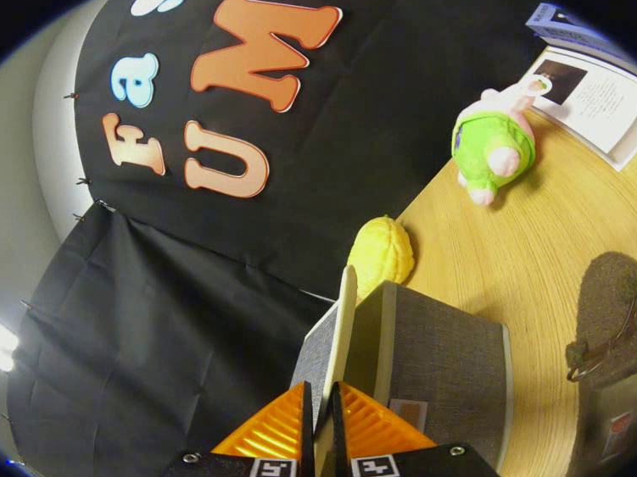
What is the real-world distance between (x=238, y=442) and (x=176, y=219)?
3.908ft

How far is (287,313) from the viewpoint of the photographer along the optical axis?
947 mm

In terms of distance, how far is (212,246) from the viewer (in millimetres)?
1151

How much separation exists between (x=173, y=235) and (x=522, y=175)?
4.262 ft

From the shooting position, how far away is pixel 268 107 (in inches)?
24.69

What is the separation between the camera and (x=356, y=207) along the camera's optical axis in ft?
2.62

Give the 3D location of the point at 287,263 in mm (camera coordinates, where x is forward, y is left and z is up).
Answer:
(1042, 115, -105)

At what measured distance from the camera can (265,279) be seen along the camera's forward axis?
1030 mm

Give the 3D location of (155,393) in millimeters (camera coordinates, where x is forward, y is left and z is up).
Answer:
(718, 592, -616)

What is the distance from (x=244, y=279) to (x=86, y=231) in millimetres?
957

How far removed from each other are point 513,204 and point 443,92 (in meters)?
0.35

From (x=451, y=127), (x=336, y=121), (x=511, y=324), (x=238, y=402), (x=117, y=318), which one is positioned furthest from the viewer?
(x=117, y=318)

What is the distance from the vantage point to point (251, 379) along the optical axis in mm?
809

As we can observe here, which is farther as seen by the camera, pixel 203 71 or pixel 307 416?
pixel 203 71

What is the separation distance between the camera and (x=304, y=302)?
98.9 cm

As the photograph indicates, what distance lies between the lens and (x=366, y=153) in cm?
65.8

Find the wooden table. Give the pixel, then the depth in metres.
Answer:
[531,257], 0.248 metres

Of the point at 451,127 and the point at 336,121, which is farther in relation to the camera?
the point at 336,121
